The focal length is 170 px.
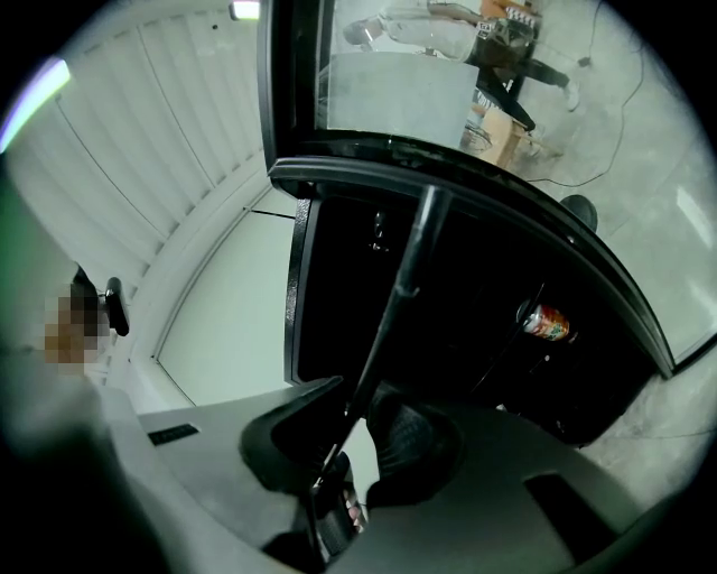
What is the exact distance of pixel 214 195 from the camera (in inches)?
49.73

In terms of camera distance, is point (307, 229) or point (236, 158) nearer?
point (307, 229)

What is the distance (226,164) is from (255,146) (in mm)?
486

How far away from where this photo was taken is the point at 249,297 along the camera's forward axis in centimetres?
108.5

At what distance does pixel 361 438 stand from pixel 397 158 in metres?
1.103

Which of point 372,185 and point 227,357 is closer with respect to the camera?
point 372,185

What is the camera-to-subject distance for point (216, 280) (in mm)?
1151

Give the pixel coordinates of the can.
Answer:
(548, 323)

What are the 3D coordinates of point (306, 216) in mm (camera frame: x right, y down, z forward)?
(-62, -84, 186)

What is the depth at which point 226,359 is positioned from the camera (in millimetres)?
903

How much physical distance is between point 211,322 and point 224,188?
1347mm

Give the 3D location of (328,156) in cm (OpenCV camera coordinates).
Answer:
(-2.1, -9.3, 10.1)

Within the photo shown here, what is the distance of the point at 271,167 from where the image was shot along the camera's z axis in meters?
0.112

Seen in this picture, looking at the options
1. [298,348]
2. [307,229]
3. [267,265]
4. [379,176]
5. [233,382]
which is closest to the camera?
[379,176]

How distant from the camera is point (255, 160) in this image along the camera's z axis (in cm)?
153.0

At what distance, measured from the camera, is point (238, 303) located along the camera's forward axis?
106.9cm

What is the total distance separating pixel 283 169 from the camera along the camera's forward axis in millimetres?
111

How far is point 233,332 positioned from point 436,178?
4.333ft
